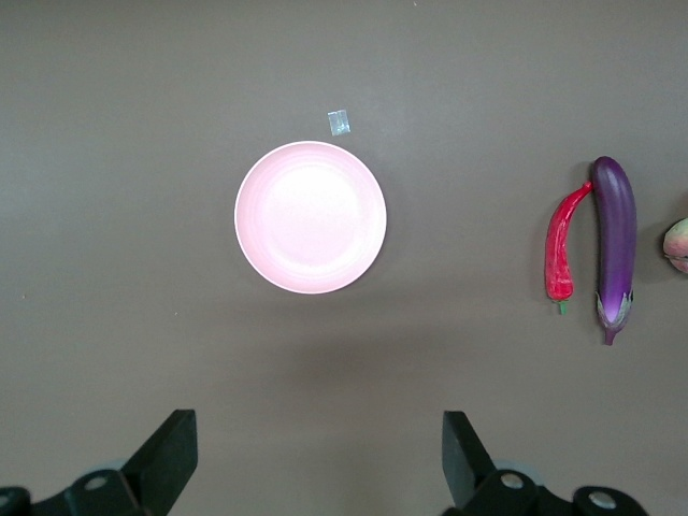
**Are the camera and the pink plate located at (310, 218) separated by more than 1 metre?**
no

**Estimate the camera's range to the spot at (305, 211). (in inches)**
21.8 inches

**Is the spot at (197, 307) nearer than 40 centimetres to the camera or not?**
no

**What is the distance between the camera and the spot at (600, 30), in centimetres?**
51.7 centimetres

